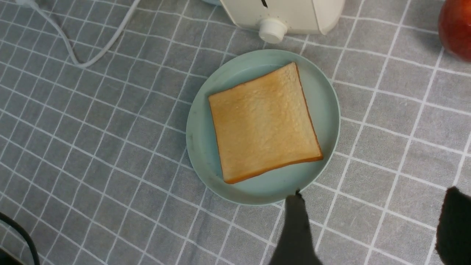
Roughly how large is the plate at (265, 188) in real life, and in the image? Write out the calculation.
Real size ≈ 18.8 cm
Edge pixels: (192, 165), (332, 88)
Size in the image = √((332 − 192)² + (165 − 88)²) = 160 px
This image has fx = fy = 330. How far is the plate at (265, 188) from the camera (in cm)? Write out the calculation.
Depth = focal length × real size ÷ size in the image = 330 × 18.8 ÷ 160 = 38.8 cm
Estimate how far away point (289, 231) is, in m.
0.092
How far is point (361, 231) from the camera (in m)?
0.335
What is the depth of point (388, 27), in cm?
37.6
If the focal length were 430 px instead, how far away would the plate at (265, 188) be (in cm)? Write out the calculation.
Depth = focal length × real size ÷ size in the image = 430 × 18.8 ÷ 160 = 50.5 cm
